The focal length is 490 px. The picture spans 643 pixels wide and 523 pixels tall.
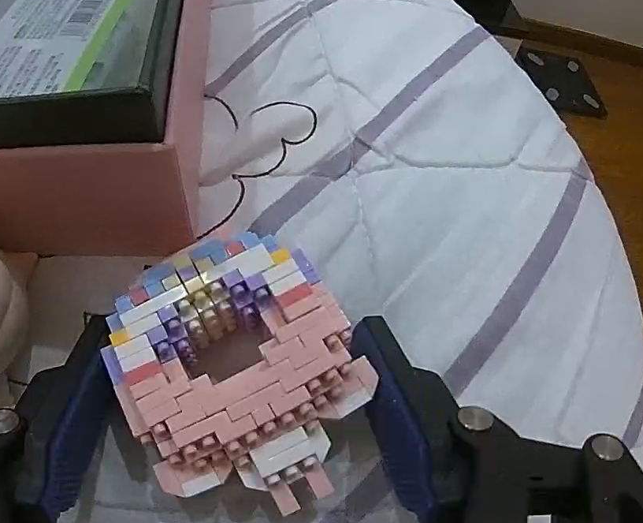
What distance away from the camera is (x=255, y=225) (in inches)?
5.21

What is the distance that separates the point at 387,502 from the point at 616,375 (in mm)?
79

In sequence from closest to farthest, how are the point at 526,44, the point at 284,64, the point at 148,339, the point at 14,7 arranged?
the point at 148,339 < the point at 14,7 < the point at 284,64 < the point at 526,44

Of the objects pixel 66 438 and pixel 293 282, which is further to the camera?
pixel 293 282

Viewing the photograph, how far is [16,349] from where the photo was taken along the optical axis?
98 millimetres

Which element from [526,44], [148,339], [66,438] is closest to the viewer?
[66,438]

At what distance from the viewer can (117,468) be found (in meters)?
0.099

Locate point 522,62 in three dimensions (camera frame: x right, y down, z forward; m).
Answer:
(0.623, -0.562, 1.281)

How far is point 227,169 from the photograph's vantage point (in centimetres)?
14.1

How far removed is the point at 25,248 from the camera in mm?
116

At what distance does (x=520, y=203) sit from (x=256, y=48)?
0.109 metres

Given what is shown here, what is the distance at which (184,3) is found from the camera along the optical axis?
0.351ft

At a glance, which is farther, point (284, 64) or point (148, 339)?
point (284, 64)

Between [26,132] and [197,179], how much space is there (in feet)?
0.178

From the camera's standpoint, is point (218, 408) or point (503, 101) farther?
point (503, 101)

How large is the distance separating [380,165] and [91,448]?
112 mm

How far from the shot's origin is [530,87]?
181 millimetres

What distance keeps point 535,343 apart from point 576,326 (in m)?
0.017

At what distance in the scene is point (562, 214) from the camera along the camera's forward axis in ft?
0.487

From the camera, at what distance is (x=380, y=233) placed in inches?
5.37

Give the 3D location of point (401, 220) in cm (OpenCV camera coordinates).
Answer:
(2.3, -1.1, 13.9)

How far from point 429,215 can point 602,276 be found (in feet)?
0.209

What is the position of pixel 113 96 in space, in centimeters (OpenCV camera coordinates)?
(-3.8, -3.0, 7.9)
